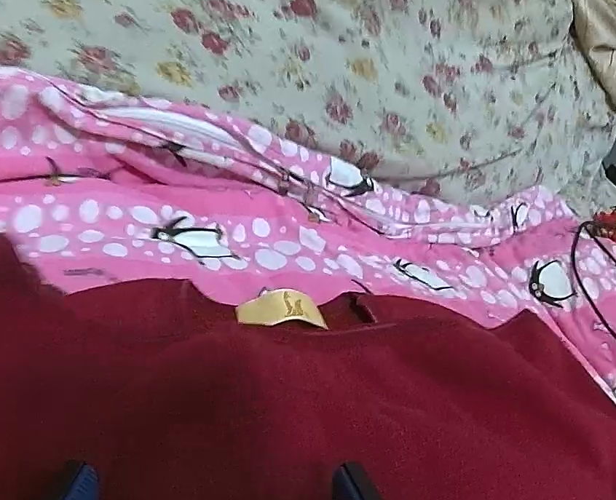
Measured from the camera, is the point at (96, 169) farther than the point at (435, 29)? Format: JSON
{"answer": false}
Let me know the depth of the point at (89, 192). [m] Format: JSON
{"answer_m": 0.260}
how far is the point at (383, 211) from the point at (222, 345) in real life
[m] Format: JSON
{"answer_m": 0.263}
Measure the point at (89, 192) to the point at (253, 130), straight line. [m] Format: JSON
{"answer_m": 0.118}
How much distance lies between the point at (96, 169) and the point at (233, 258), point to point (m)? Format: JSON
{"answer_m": 0.111}
